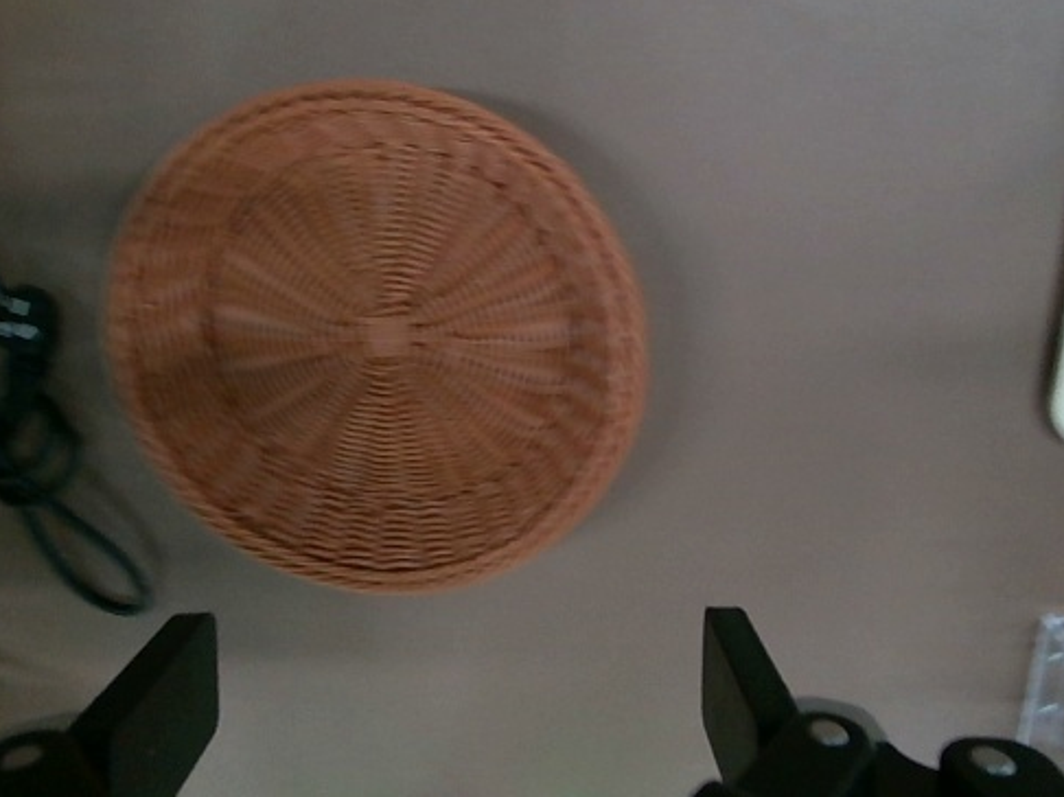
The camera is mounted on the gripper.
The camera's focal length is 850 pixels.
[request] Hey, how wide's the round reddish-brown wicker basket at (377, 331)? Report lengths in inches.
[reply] 11.4
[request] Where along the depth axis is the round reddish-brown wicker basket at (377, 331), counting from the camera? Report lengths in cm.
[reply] 49.9
